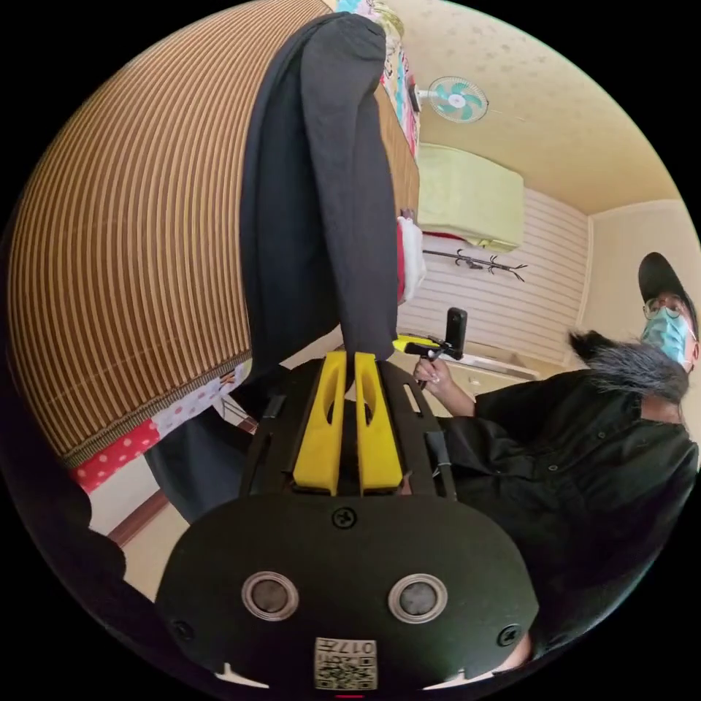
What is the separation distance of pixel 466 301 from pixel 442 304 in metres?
0.33

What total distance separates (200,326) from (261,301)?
10.1 centimetres

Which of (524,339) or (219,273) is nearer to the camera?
(219,273)

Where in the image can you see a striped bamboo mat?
(124, 226)

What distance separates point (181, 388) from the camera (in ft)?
0.61

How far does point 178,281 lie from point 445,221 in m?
2.42

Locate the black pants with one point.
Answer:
(321,204)

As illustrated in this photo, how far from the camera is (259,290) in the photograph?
0.27 meters

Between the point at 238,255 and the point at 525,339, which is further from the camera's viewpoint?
the point at 525,339

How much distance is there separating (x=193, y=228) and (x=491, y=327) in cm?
310.1

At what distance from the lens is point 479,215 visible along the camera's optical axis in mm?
1652

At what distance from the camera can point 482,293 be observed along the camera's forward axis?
227.4 cm

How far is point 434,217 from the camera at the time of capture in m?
1.78

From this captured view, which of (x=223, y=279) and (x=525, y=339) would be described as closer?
(x=223, y=279)

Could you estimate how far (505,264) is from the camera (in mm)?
2010

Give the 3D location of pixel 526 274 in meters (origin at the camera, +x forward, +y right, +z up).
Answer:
(1.967, 2.256, 1.076)

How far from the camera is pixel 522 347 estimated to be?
2.41m

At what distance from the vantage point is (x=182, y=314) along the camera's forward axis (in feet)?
0.58

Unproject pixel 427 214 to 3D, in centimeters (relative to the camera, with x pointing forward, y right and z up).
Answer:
(178.0, 79.4, 151.8)
